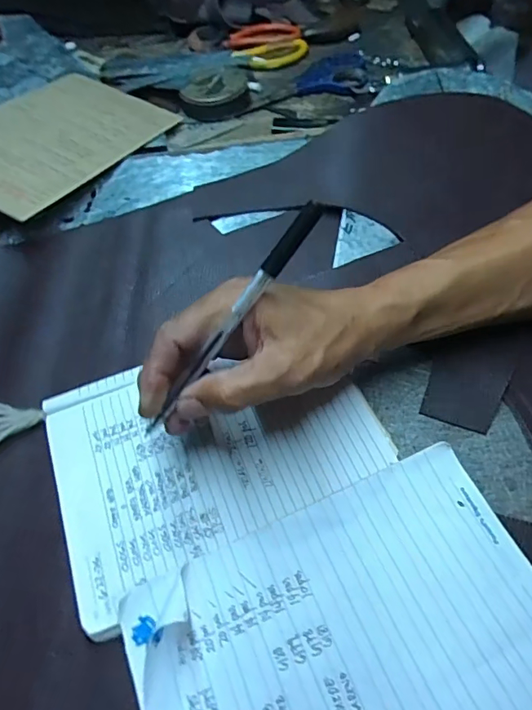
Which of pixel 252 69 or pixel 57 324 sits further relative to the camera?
pixel 252 69

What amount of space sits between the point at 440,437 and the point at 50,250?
13.79 inches

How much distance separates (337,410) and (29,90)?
485 millimetres

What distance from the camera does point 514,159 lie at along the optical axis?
448 mm

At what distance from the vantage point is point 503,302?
0.983ft

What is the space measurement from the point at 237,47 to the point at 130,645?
643 millimetres

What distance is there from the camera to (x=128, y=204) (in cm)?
44.9

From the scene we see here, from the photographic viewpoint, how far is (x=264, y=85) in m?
0.573

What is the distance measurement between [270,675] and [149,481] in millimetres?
124

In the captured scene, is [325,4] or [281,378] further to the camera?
[325,4]

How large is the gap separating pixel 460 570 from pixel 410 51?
58.6cm

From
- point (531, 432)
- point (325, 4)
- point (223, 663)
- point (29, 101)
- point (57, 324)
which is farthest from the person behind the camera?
point (325, 4)

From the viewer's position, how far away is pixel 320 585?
25.9 centimetres

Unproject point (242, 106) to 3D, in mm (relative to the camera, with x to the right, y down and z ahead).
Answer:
(-26, -274, 537)

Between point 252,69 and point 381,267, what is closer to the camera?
point 381,267

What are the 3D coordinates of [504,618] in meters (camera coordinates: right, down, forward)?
(0.121, 0.133, 0.246)

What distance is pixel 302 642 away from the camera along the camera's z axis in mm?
243

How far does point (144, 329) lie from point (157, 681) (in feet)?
0.749

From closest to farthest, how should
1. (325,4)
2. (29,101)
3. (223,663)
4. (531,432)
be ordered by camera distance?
(223,663) < (531,432) < (29,101) < (325,4)

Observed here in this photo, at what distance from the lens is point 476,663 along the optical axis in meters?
0.234

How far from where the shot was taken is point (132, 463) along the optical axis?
30.5 centimetres

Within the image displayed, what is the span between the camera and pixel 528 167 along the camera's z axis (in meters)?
0.445

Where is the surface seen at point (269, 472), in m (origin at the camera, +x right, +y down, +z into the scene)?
(0.002, 0.072, 0.298)
